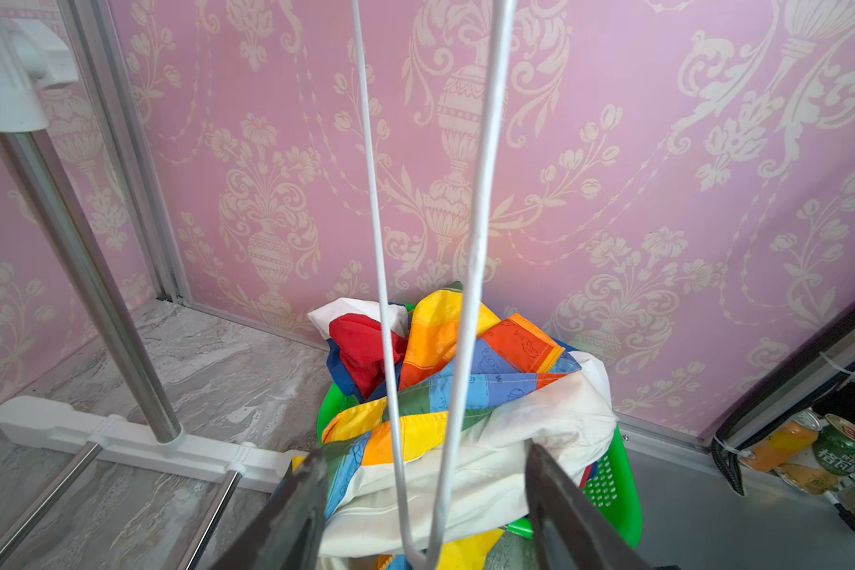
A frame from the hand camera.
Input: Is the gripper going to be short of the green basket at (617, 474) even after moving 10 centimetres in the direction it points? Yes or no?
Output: yes
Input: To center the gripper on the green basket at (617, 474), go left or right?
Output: right
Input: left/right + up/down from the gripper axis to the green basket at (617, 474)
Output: right 22.8 centimetres / down 28.1 centimetres
